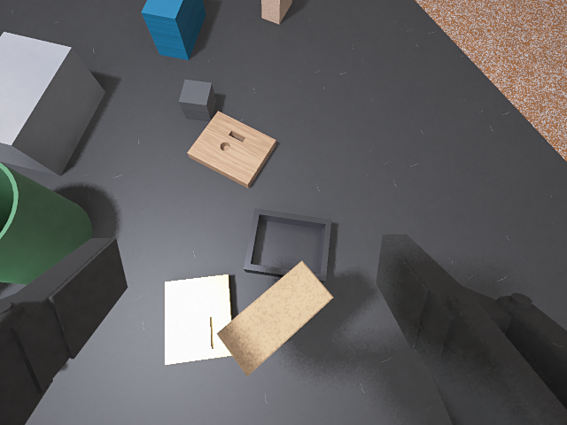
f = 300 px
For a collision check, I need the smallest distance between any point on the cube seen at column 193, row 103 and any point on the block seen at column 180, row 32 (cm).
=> 6
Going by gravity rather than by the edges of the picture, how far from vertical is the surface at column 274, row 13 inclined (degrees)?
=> 0
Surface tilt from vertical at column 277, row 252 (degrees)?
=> 90
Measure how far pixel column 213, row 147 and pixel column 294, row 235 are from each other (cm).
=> 13
